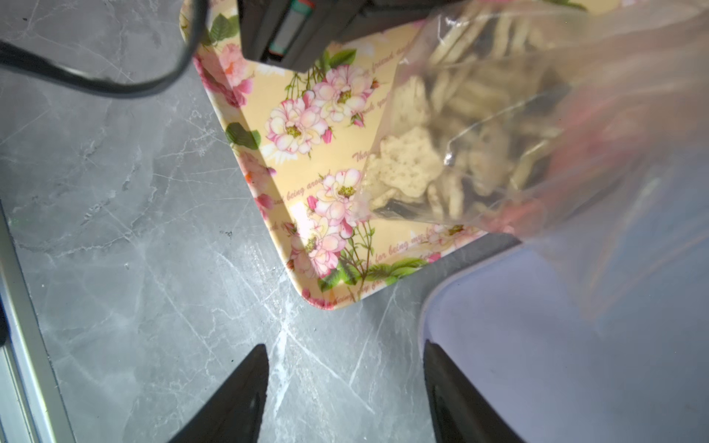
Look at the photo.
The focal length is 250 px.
The remaining forward travel before the fingers are even with the floral tray seen at column 326, row 153 is 9.4 cm.
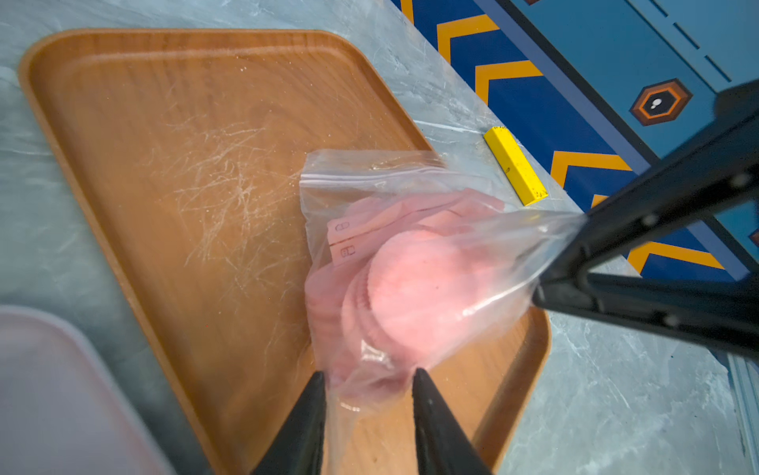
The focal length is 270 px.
The remaining forward travel before the fingers are even with the wooden tray seen at column 163, row 164 is 8.2 cm.
